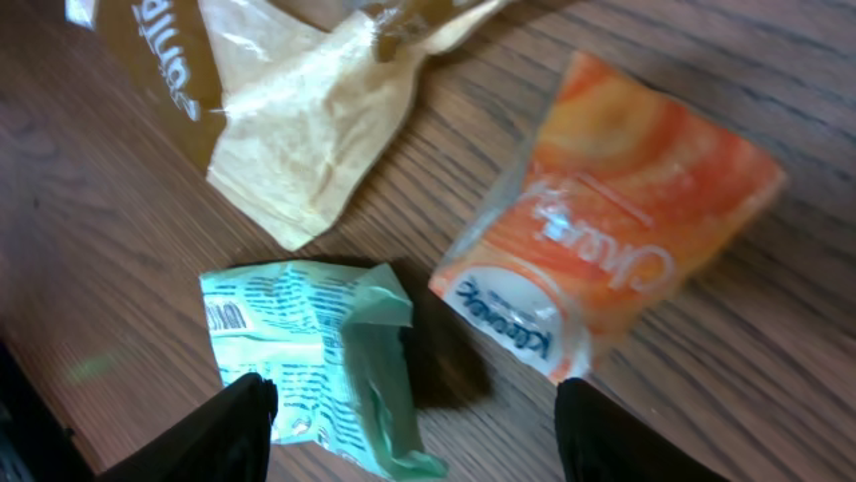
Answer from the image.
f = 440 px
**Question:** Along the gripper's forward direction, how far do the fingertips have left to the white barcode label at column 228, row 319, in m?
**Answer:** 0.080

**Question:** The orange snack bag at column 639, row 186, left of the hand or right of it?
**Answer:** right

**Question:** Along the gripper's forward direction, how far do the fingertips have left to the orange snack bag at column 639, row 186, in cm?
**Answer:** 2.0

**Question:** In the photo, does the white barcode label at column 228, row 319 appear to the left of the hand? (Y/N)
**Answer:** Y

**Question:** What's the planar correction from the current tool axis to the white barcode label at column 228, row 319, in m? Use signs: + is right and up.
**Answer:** [-0.084, -0.036]

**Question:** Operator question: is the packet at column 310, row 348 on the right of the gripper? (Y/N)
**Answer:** N

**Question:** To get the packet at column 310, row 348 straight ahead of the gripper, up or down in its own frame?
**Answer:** down

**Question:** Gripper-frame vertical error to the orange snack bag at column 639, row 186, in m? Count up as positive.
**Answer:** 0.042

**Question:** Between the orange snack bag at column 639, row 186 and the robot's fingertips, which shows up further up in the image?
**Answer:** the orange snack bag at column 639, row 186

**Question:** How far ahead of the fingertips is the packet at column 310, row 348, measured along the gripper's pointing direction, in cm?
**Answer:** 5.9

